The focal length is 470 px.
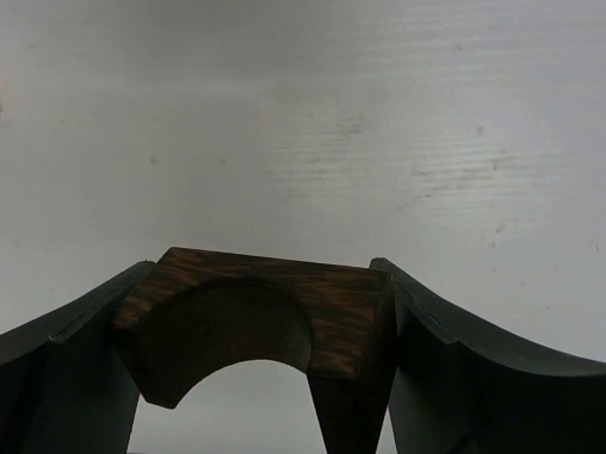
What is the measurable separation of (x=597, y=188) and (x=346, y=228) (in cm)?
11.1

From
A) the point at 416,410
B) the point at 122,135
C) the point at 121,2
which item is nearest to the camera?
the point at 416,410

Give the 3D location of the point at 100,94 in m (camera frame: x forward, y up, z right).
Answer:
(0.196, 0.057, -0.087)

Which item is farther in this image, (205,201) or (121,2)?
(205,201)

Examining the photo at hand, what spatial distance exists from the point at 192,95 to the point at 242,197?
5.2 cm

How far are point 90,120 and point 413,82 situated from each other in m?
0.140

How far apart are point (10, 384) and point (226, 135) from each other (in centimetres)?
15.3

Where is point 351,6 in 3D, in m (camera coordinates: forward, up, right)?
(0.173, 0.083, 0.018)

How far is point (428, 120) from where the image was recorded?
0.197 m

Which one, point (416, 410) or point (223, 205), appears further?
point (223, 205)

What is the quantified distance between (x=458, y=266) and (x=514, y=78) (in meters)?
0.094

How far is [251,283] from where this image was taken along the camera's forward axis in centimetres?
10.8

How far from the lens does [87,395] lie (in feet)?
0.297

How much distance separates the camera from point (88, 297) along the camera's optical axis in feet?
0.354

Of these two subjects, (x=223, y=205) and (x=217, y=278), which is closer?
(x=217, y=278)

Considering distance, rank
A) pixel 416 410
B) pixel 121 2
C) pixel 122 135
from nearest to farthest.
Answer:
pixel 416 410, pixel 121 2, pixel 122 135

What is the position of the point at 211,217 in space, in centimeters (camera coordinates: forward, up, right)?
(22.9, 0.5, -4.5)

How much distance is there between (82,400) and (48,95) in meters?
0.158

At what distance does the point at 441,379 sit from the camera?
0.271ft

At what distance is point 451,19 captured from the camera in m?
0.175

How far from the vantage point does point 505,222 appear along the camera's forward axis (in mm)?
223

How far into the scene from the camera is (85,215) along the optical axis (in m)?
0.231

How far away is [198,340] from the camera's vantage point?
4.56 inches
